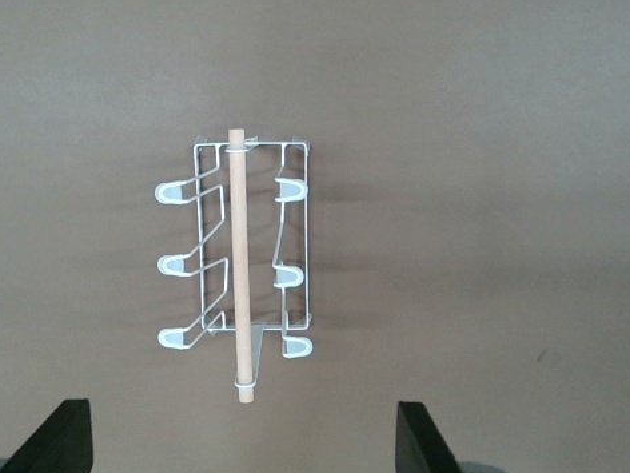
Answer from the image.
- Of the surface at (x=557, y=468) and the surface at (x=72, y=86), is the latter farther from the camera? (Y/N)
- N.
- Guess how far the surface at (x=64, y=131) is from the lens.
- Maybe 0.593 metres.
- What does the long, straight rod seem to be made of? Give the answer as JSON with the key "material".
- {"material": "wood"}
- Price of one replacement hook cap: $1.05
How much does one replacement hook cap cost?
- $1.05
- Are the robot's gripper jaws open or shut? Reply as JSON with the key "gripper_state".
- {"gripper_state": "open"}
- So how far away from us is the surface at (x=26, y=356) in this picture?
- Its depth is about 0.644 metres.
- Can you see whether the holder at (x=290, y=275) or the surface at (x=421, y=326) is farther from the camera?
- The surface at (x=421, y=326) is further.
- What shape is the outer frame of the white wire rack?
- The outer frame of the rack is a rectangle.
